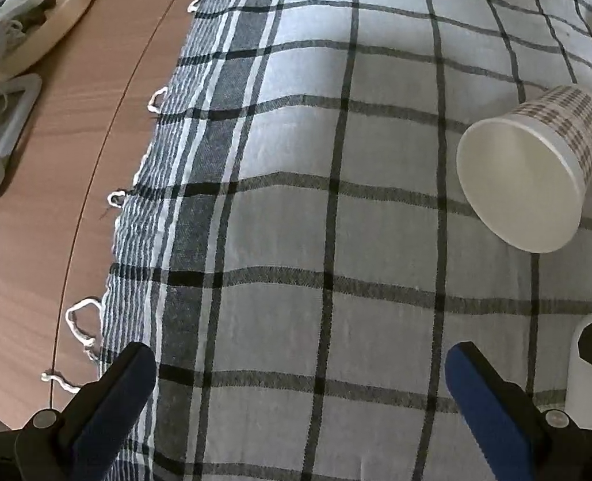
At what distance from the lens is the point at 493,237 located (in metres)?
0.176

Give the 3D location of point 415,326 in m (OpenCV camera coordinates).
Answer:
(0.061, 0.044, 0.170)

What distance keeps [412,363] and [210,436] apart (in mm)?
115

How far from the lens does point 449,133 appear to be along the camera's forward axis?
0.636 feet

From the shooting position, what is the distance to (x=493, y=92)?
197mm

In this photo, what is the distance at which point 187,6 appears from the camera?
261 mm

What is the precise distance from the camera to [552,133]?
0.118 meters

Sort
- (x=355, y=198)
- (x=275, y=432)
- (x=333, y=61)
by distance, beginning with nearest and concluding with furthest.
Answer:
(x=275, y=432)
(x=355, y=198)
(x=333, y=61)

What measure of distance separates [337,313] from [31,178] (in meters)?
0.269

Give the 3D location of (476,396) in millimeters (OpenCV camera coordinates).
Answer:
(50, 43, 82)

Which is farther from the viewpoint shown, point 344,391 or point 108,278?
point 108,278

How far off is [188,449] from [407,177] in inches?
7.73

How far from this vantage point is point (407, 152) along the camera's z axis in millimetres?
194

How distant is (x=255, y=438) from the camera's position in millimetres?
165

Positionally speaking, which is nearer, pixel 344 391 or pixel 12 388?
pixel 344 391

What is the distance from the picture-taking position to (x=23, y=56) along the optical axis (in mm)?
258

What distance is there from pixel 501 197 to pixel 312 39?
166 millimetres

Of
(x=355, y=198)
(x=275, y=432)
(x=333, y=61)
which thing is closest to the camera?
(x=275, y=432)

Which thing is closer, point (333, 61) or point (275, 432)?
point (275, 432)

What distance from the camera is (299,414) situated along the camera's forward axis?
0.166 meters

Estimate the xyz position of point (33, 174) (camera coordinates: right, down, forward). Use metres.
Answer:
(-0.224, -0.057, 0.237)

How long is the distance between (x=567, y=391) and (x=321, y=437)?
0.147 metres

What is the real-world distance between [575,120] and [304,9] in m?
0.208
